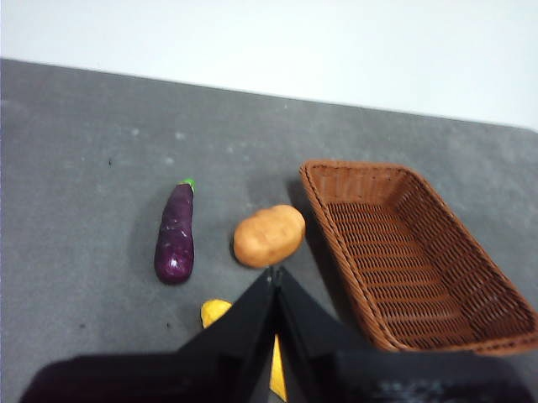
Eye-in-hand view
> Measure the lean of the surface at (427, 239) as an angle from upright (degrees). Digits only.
17
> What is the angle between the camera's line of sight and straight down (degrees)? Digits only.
51
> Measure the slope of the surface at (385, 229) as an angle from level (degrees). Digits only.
2
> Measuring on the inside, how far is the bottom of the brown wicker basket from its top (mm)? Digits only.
57
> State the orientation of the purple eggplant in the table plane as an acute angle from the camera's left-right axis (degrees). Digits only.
83
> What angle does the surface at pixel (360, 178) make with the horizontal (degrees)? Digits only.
79
